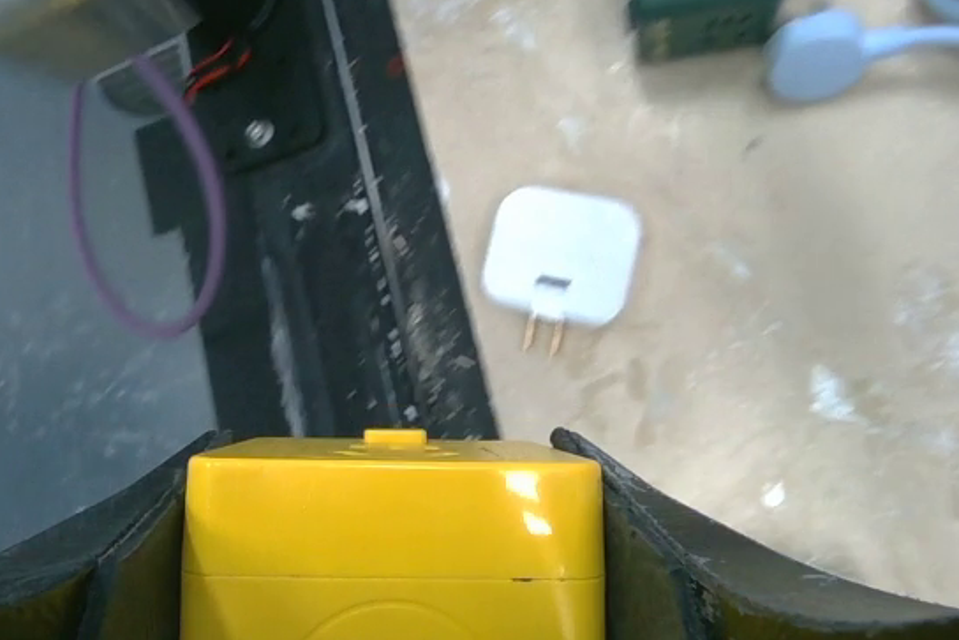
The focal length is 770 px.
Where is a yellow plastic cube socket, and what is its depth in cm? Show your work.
Pixel: (395, 580)
Endpoints: (182, 580), (603, 580)
Span in the image = 603 - 182 = 421 px
Real span ≈ 5.6 cm
Distance from the camera = focal length × real span / span in the image = 770 × 5.6 / 421 = 10.2 cm
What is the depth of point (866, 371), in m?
0.313
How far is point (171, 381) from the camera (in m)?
0.424
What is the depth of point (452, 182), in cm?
37.9
